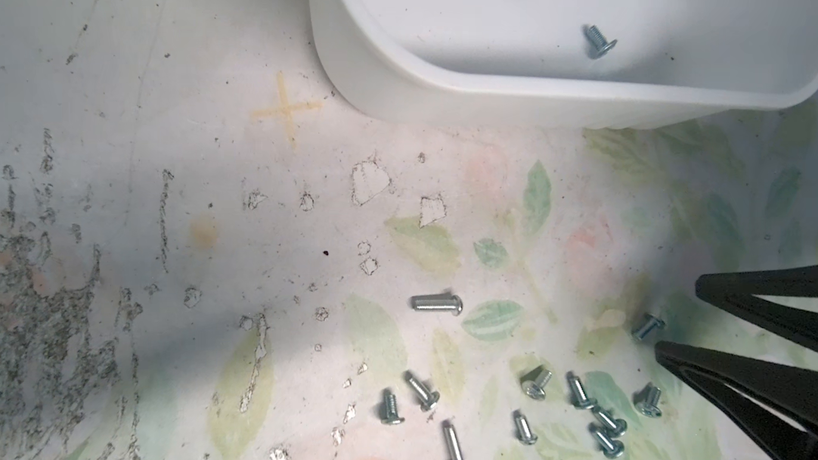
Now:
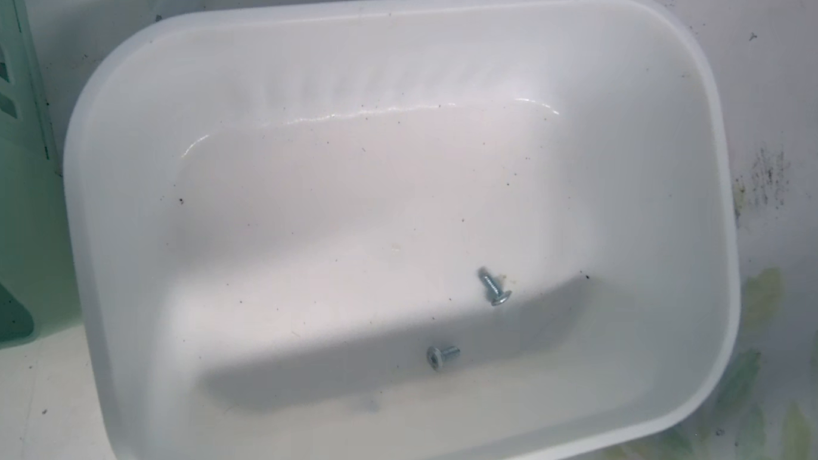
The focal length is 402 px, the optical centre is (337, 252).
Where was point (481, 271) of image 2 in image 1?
[585, 27]
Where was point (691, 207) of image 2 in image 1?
out of view
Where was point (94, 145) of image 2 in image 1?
out of view
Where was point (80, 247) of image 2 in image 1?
out of view
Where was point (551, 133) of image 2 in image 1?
out of view
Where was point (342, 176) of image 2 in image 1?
out of view
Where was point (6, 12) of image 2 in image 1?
out of view
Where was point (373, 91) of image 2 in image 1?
out of view
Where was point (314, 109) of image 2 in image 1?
out of view
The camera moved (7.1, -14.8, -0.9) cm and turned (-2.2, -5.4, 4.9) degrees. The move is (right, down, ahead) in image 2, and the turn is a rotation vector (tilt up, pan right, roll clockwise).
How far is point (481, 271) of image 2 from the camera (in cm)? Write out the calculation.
Same point in image 1: (585, 27)
Lens distortion: small, but non-square pixels can throw off triangulation
Depth by eye: about 21.4 cm
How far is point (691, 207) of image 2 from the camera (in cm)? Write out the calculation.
Same point in image 1: out of view, so can't triangulate
Depth by eye: about 16.1 cm
